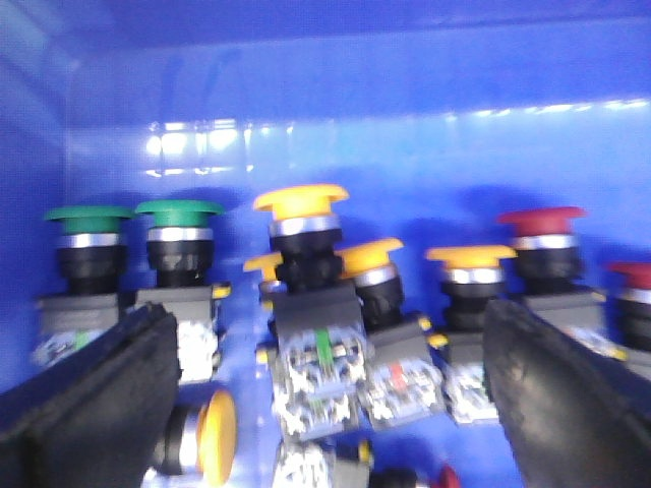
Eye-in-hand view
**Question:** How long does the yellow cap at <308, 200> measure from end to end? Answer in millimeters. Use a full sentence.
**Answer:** A ruler laid along the yellow cap at <308, 200> would read about 38 millimeters.

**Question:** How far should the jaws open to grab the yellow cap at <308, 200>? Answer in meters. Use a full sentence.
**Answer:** In reality, the yellow cap at <308, 200> is 0.012 meters wide.

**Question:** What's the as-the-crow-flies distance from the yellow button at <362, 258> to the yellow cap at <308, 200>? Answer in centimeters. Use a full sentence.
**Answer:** A straight line from the yellow button at <362, 258> to the yellow cap at <308, 200> would be 4.3 centimeters long.

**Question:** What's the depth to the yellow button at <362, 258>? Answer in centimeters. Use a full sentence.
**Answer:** In camera coordinates, the yellow button at <362, 258> has a depth of 21.9 centimeters.

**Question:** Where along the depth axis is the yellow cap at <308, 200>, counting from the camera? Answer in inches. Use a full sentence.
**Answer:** From the lens, the yellow cap at <308, 200> is about 7.6 inches away.

